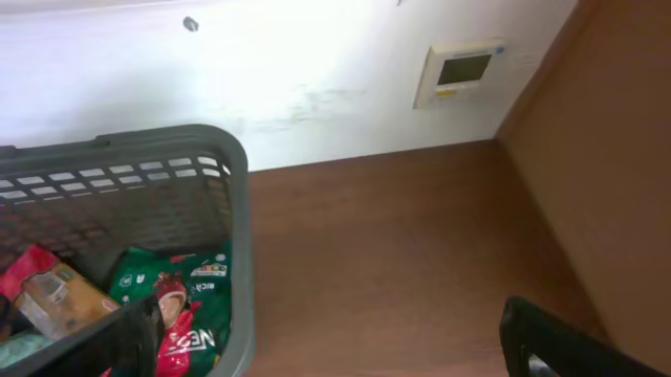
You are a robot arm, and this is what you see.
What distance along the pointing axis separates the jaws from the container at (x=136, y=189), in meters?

~0.340 meters

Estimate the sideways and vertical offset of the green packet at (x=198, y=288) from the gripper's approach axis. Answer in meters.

0.185 meters to the left / 0.247 meters down

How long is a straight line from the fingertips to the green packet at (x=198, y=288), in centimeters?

~42.4 centimeters

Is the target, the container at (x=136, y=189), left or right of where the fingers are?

Left

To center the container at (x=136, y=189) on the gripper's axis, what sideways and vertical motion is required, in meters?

0.266 meters to the left / 0.120 meters down

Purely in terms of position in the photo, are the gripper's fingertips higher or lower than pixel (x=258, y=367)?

Higher

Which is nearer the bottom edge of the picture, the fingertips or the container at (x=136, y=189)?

The fingertips

